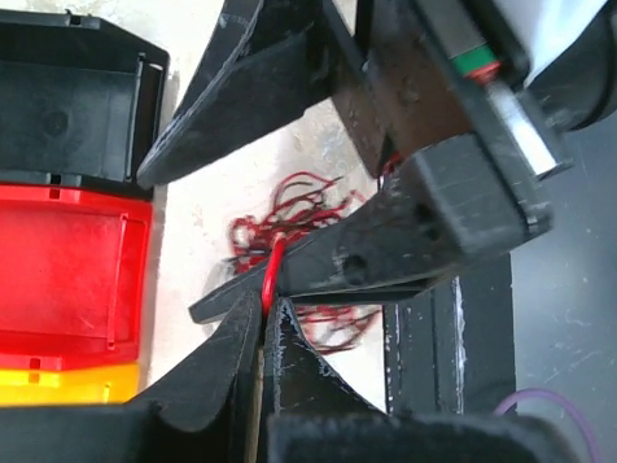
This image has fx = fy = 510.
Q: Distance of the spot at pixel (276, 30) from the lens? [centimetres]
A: Roughly 14.2cm.
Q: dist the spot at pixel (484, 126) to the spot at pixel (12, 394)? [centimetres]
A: roughly 42.8cm
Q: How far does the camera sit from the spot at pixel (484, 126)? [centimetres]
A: The spot at pixel (484, 126) sits about 9.4cm away.
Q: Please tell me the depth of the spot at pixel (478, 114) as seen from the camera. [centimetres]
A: I'd say 9.4cm.
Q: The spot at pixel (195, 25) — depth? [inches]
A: 16.8in from the camera.
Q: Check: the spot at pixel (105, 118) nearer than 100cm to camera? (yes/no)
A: Yes.
